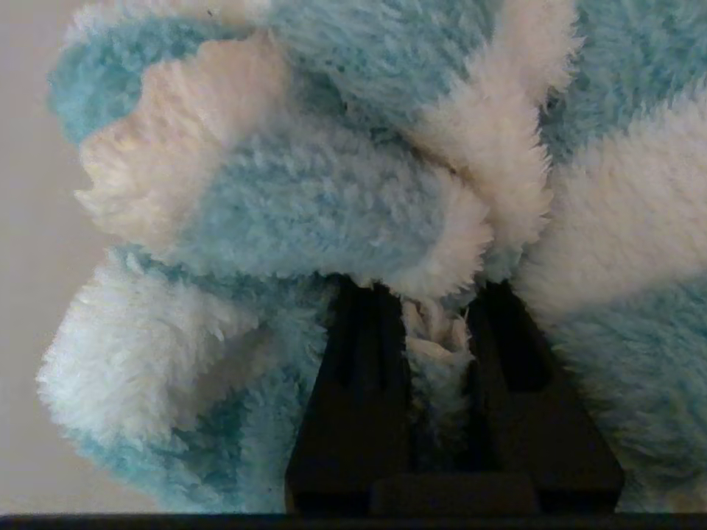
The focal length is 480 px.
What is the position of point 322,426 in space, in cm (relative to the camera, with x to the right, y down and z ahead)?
(-0.5, 2.5, 7.3)

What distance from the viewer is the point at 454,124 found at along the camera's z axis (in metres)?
0.08

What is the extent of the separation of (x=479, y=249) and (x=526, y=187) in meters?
0.01

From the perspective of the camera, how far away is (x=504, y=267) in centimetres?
9.4

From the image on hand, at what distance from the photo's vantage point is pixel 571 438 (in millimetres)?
68

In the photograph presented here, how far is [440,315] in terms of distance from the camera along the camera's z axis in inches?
3.68

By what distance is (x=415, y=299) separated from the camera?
0.09m

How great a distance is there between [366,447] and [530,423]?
25 millimetres

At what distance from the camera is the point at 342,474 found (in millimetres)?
66

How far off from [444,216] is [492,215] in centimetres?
1.0

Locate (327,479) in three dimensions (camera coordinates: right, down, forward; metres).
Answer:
(-0.004, 0.030, 0.066)

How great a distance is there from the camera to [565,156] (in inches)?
3.56

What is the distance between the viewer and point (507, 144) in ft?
0.28

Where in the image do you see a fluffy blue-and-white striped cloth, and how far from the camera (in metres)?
[328, 198], 0.081 metres

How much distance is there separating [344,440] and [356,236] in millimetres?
34
